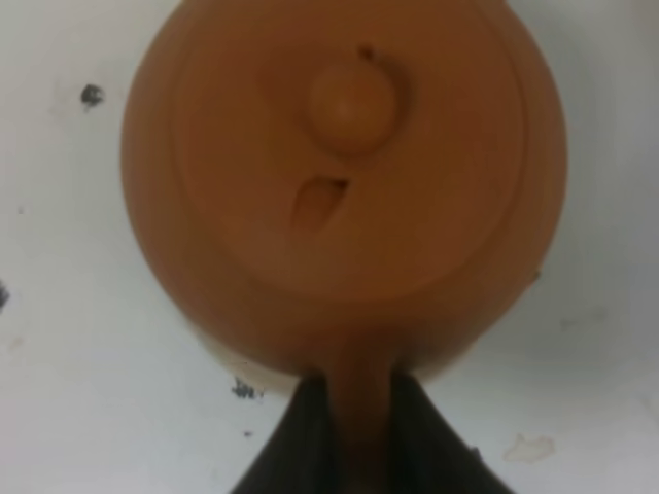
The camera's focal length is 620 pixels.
Along the camera's viewing axis, the point at x=281, y=474 is 8 centimeters out.
Between the point at x=282, y=453 and the point at x=577, y=474, the one that lies farther from the camera is the point at x=577, y=474.
The estimated depth of the point at x=46, y=428 from the camera is 19 centimeters.
